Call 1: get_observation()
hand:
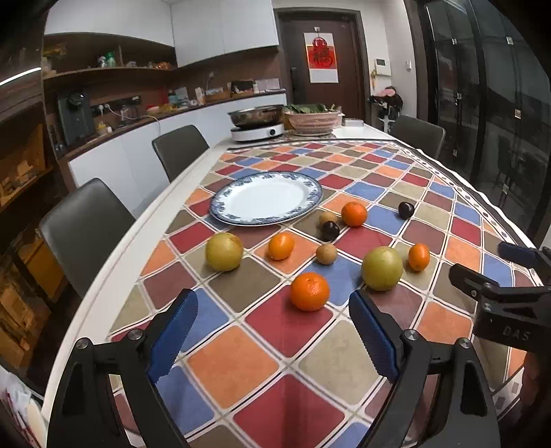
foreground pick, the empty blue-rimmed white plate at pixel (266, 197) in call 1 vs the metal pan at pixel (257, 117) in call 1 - the empty blue-rimmed white plate
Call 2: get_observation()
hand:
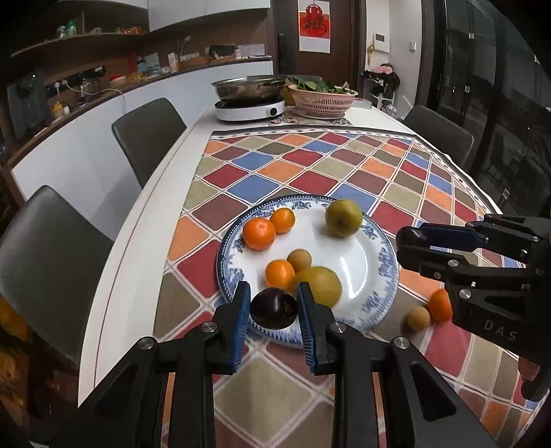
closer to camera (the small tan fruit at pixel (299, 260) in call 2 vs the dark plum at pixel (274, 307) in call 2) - the dark plum
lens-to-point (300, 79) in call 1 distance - 1.916 m
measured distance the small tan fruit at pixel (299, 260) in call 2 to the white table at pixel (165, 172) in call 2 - 0.379 m
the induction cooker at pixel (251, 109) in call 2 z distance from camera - 0.571 m
